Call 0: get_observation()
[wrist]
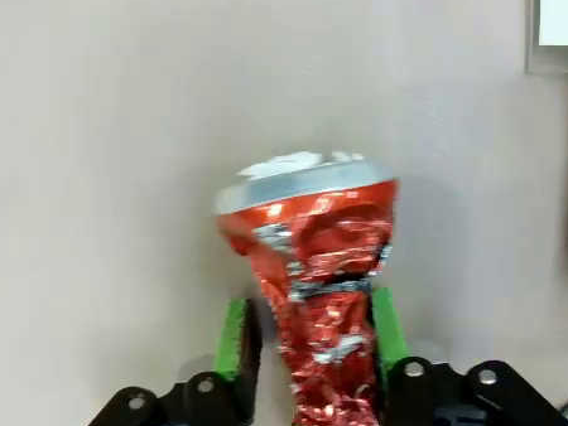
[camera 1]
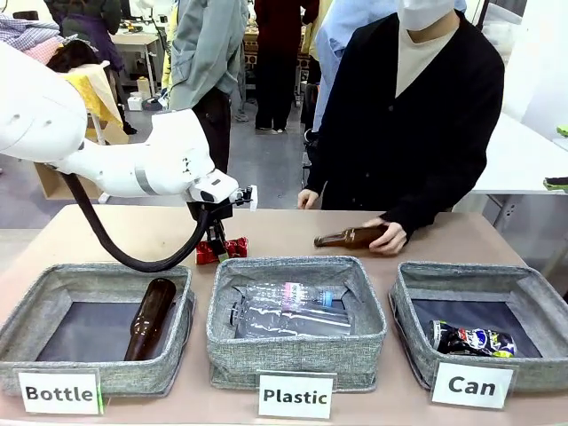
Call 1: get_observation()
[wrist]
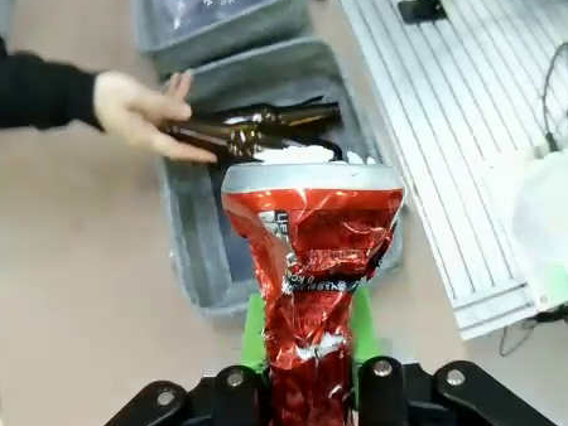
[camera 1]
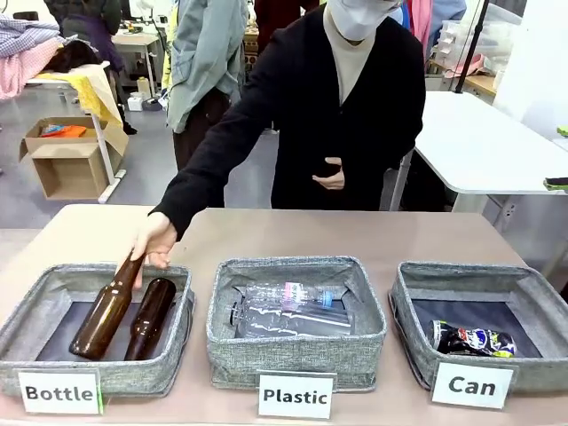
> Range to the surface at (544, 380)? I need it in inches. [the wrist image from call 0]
6.6 inches or so.
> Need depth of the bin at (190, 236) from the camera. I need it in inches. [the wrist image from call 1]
20.2 inches from the camera.
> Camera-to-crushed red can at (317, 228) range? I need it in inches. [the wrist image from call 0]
Roughly 4.1 inches from the viewpoint.
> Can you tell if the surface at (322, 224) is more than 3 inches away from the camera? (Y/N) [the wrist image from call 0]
Y
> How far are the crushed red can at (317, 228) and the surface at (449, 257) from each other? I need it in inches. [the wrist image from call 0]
The distance is about 2.8 inches.
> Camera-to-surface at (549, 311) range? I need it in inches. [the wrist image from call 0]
Looks like 6.3 inches.
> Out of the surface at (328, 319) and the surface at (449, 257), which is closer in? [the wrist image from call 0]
I'd say the surface at (328, 319).
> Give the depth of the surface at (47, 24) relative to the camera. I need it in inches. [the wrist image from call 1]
28.2 inches or so.
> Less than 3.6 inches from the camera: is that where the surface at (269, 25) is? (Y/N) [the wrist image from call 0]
N
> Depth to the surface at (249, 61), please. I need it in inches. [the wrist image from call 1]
Depth: 20.7 inches.
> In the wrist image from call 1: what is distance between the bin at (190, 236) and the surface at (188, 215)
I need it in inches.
Approximately 1.0 inches.
